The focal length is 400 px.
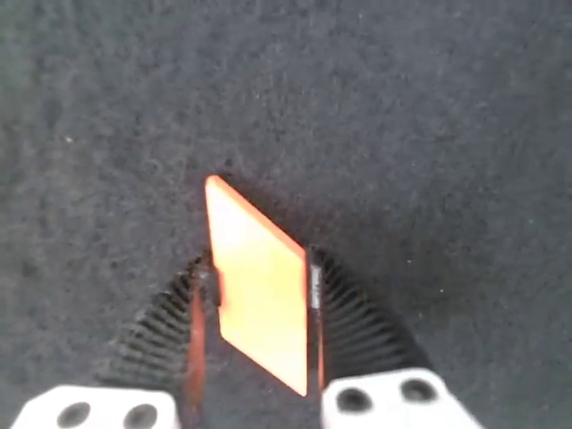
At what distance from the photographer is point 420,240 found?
0.389ft

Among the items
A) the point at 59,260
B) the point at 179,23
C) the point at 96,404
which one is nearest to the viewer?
the point at 96,404

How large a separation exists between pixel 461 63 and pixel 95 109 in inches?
3.61

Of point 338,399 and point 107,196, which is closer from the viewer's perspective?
point 338,399

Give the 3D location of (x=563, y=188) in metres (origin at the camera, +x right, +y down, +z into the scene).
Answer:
(0.080, -0.006, 0.115)

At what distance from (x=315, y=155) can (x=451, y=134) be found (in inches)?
1.43

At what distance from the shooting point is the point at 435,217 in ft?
0.381

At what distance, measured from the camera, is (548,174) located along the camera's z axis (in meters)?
0.113

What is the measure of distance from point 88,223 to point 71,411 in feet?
0.172

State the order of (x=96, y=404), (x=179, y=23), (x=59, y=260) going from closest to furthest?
(x=96, y=404), (x=179, y=23), (x=59, y=260)

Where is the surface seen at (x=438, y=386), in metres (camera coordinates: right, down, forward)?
(0.030, 0.034, 0.077)

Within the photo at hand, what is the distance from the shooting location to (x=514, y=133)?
10.8 centimetres

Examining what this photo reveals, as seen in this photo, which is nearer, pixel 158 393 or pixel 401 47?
pixel 158 393

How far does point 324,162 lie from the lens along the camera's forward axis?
109 mm

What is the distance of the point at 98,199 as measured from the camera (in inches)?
4.31

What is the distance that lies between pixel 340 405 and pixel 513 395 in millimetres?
101

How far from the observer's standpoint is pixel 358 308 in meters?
0.100

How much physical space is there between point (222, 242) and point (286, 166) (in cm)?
2.7

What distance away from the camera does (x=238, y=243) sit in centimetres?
11.0

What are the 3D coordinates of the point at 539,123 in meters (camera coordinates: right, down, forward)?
(0.068, -0.022, 0.108)

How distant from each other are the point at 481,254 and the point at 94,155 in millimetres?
112

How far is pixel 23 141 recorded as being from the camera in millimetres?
103
